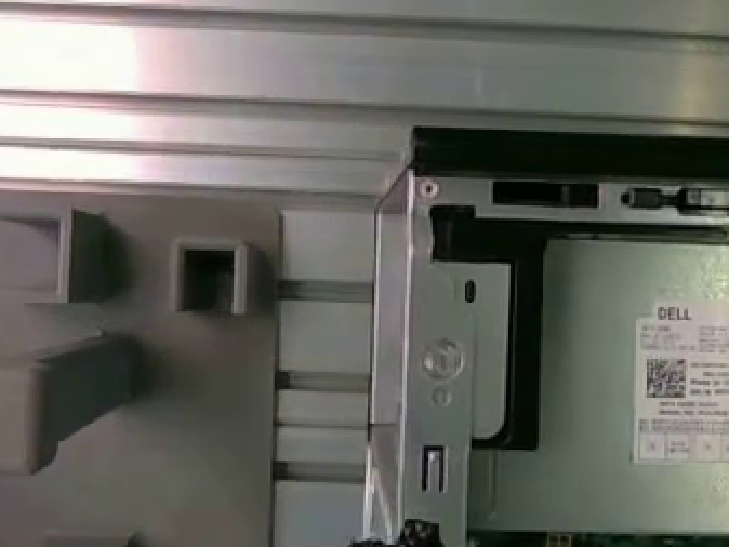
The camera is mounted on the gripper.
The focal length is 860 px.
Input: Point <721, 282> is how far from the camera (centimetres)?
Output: Approx. 22.6 centimetres.
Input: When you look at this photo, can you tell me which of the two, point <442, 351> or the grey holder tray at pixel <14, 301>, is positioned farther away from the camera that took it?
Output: The grey holder tray at pixel <14, 301>.
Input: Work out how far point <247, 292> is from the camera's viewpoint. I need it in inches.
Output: Approx. 13.3 inches.
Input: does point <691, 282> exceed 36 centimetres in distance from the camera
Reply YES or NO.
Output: NO.
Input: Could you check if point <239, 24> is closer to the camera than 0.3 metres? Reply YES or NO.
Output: NO.
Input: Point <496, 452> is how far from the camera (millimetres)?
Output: Approx. 223 millimetres.
